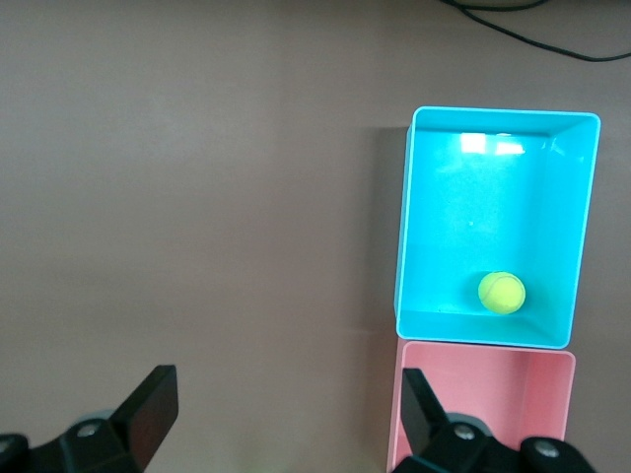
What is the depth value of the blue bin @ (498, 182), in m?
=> 0.605 m
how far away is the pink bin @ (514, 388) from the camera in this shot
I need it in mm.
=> 641 mm
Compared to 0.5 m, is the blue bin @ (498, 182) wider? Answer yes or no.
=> no
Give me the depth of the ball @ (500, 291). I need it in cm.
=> 57.0 cm
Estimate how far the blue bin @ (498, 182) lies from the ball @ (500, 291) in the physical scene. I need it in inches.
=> 6.8 in
